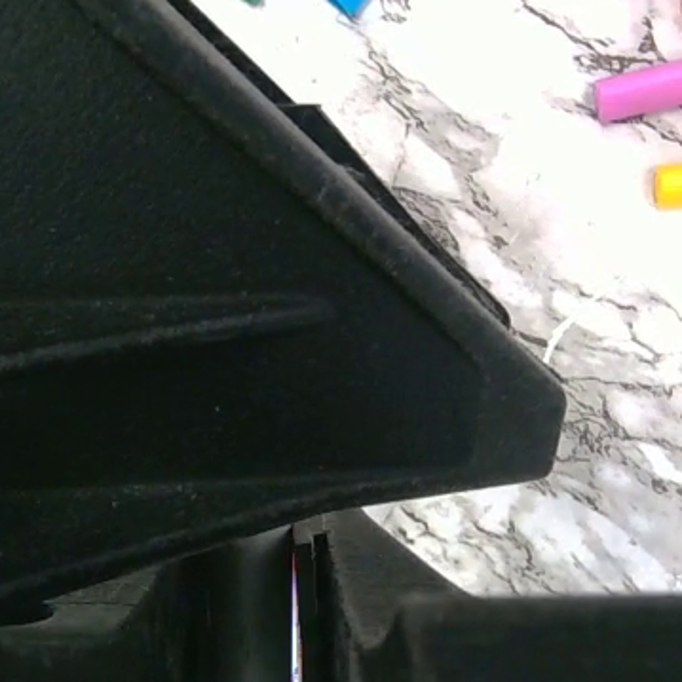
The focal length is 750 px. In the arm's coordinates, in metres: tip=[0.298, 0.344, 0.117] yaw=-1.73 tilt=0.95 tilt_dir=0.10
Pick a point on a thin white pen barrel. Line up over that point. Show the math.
Thin white pen barrel: pixel (249, 578)
Going straight down, the gripper lands at: (259, 465)
Error right in the image ~ 0.016 m
Error up in the image ~ -0.011 m
Image right, in the arm's axes = (cos(yaw), sin(yaw)) = (cos(-1.73), sin(-1.73)) = (-0.159, -0.987)
Image up, in the arm's axes = (-sin(yaw), cos(yaw)) = (0.987, -0.159)
Move = error right * image right + error up * image up = 0.016 * (-0.159, -0.987) + (-0.011) * (0.987, -0.159) = (-0.013, -0.014) m
Goal = tip + move = (0.298, 0.344) + (-0.013, -0.014) = (0.285, 0.330) m
Length of the move = sqrt((-0.013)**2 + (-0.014)**2) = 0.019 m
Lined up before the move (within 0.02 m)? 0.019 < 0.02, so yes
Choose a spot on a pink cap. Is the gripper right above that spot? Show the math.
Pink cap: pixel (677, 84)
Going straight down, the gripper lands at: (259, 465)
Error right in the image ~ 0.091 m
Error up in the image ~ 0.099 m
Image right, in the arm's axes = (cos(yaw), sin(yaw)) = (cos(-1.73), sin(-1.73)) = (-0.159, -0.987)
Image up, in the arm's axes = (-sin(yaw), cos(yaw)) = (0.987, -0.159)
Move = error right * image right + error up * image up = 0.091 * (-0.159, -0.987) + 0.099 * (0.987, -0.159) = (0.083, -0.106) m
Goal = tip + move = (0.298, 0.344) + (0.083, -0.106) = (0.381, 0.238) m
Length of the move = sqrt(0.083**2 + (-0.106)**2) = 0.135 m
Lined up (within 0.02 m)? 0.135 >= 0.02, so no
